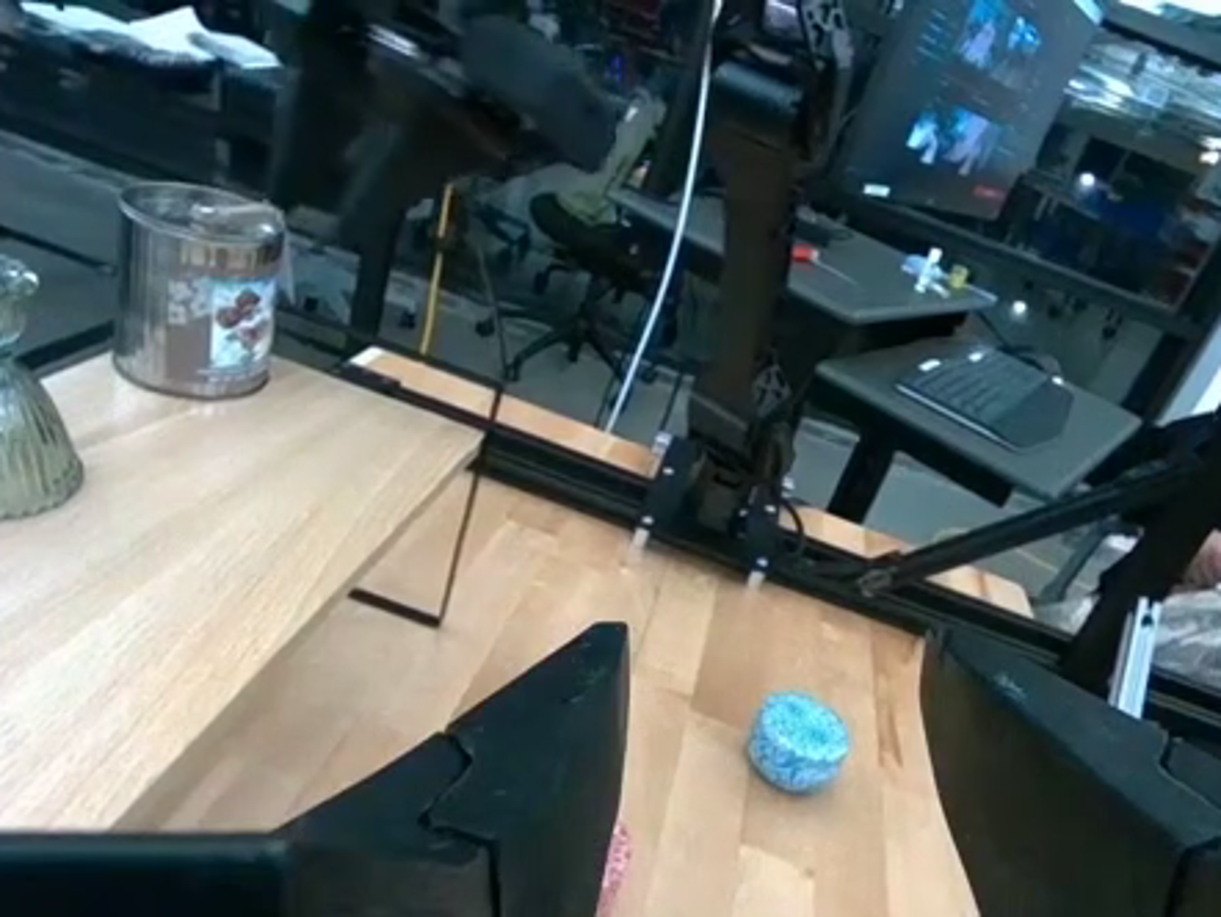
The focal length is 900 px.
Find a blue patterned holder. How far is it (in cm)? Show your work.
Position in the image: (802, 733)
Opposite edges: (754, 722), (838, 764)
Size in pixels = sqrt((838 - 754)^2 + (764 - 722)^2) = 94 px
Actual size: about 5.9 cm
Depth = focal length * actual size / size in pixels = 900 * 5.9 / 94 = 56.5 cm
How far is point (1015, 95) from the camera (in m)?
1.391
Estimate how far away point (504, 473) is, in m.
0.799
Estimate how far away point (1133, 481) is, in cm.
71.9
